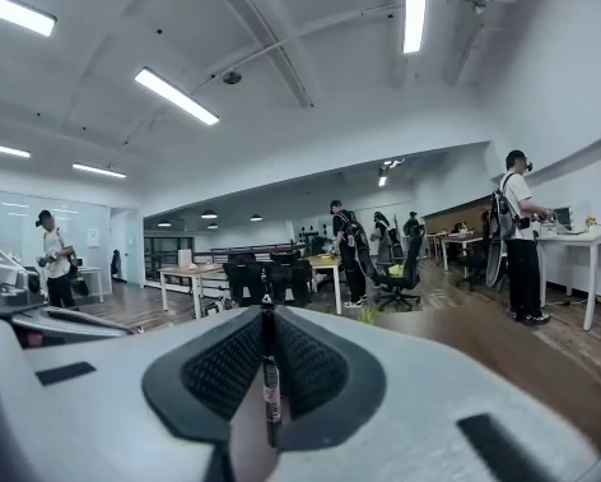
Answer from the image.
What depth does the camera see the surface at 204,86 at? 1.65 meters
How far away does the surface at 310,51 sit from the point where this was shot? 1.83 meters
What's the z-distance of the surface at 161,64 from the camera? 1.55 meters
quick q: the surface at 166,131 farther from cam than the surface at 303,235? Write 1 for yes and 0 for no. 0
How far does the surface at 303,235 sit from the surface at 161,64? 5.01 meters
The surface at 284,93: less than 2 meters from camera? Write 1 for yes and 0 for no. 0
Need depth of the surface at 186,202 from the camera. 4.01 meters
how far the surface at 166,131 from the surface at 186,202 1.72 meters
